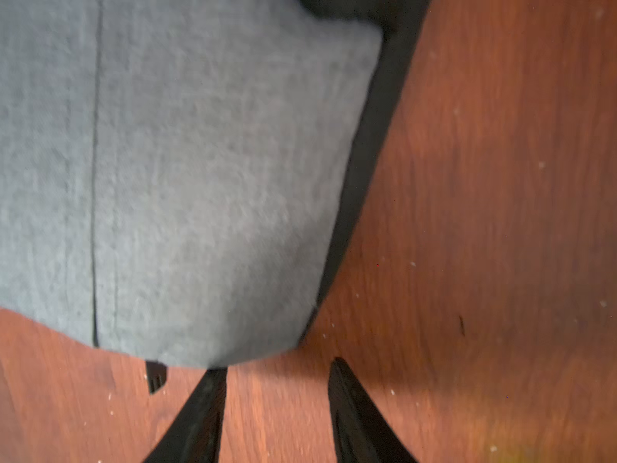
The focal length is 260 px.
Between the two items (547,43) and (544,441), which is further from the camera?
(544,441)

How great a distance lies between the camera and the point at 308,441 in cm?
11.9

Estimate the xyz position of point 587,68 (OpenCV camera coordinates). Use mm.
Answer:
(85, -46, 87)

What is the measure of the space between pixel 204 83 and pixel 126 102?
20mm

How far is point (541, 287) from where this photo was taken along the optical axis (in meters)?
0.10

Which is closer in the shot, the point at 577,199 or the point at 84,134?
the point at 84,134

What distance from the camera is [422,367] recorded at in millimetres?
109

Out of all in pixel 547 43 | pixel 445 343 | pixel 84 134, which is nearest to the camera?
pixel 84 134

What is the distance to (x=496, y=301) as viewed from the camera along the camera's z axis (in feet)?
0.34

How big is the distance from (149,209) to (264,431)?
108 mm

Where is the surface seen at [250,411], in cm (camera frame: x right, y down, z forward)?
(-2.7, 7.6, 11.7)

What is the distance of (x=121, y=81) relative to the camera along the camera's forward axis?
58 mm

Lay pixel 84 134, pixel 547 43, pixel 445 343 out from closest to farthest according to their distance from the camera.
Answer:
pixel 84 134, pixel 547 43, pixel 445 343

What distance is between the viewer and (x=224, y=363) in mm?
80

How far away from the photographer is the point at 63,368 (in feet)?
0.40

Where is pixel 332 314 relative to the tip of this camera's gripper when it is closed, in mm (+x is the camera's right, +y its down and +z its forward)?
(18, -19, 11)

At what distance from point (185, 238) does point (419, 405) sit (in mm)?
112

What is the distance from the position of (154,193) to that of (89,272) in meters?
0.03

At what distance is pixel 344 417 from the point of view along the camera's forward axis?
0.08 meters

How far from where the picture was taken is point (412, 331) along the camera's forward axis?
0.349 ft

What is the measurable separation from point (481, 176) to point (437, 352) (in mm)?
64

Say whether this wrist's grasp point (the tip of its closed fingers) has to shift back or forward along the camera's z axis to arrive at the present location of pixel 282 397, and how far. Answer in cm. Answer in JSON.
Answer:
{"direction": "forward", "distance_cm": 2.0}

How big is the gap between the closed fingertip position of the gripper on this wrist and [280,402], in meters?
0.03

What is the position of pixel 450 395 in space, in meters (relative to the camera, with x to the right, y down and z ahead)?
(0.057, 0.062, 0.112)

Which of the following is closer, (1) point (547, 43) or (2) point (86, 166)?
(2) point (86, 166)

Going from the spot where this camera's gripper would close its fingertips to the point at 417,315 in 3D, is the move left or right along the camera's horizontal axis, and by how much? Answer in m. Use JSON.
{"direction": "right", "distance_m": 0.050}
